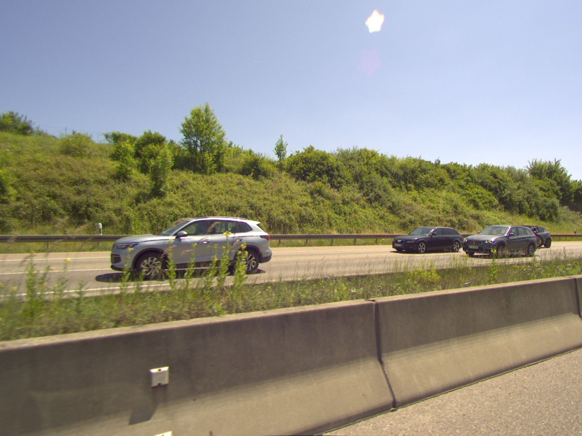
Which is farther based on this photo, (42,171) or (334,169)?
(334,169)

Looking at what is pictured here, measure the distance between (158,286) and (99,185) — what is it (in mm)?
22893

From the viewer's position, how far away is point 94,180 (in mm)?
23898

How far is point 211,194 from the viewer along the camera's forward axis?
26407 millimetres

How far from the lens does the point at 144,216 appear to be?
22320 millimetres

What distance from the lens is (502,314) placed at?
3871 mm

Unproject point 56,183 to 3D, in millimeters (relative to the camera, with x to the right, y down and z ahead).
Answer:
(-14020, -1980, 22237)

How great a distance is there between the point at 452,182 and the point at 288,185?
2429 centimetres

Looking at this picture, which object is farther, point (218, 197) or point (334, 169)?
point (334, 169)

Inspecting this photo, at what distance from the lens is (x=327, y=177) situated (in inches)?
1376

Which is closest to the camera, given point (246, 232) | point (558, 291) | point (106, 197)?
point (558, 291)

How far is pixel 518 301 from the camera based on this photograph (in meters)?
4.04

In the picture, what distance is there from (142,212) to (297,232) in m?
9.56

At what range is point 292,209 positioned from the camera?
27554 mm

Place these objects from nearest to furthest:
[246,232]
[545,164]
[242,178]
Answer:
[246,232] < [242,178] < [545,164]

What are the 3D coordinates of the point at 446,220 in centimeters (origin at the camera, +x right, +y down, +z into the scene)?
(1598, 25, 3593)

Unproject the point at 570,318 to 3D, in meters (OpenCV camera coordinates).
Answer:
(3.66, 1.26, 4.49)

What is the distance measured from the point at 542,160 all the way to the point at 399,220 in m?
39.6

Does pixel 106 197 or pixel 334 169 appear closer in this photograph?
pixel 106 197

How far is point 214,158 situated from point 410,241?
19689mm

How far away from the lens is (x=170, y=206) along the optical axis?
78.1 feet

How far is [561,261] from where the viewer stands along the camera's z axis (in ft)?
20.3

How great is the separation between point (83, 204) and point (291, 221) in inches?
524
